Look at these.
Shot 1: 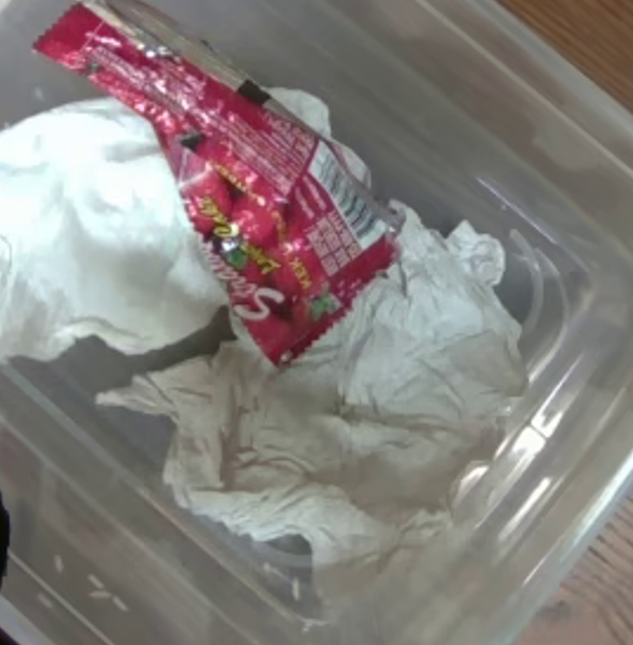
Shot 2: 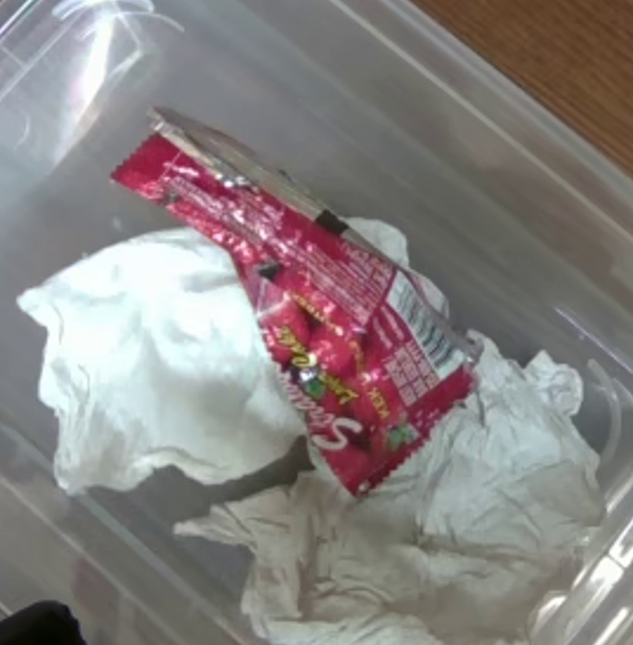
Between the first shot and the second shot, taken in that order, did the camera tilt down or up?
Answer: up
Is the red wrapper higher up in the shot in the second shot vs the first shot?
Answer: no
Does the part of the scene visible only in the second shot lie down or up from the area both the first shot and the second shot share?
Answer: up
